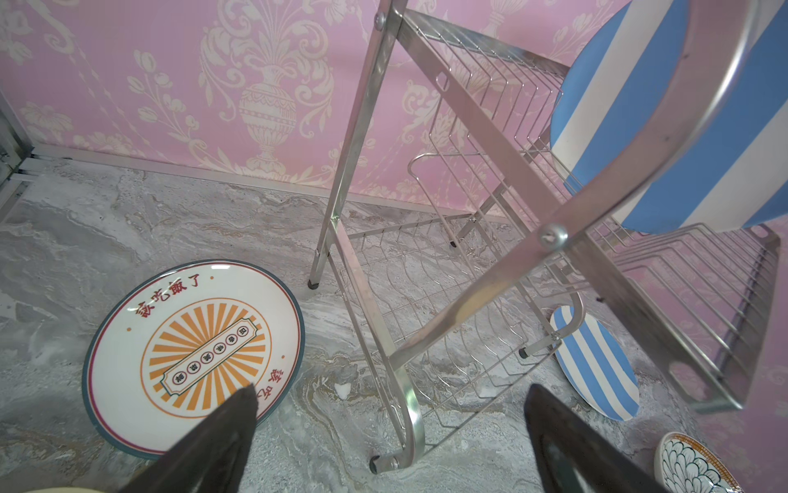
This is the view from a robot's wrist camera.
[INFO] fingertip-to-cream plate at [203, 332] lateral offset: Left by 218 mm
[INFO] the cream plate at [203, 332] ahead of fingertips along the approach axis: 181 mm
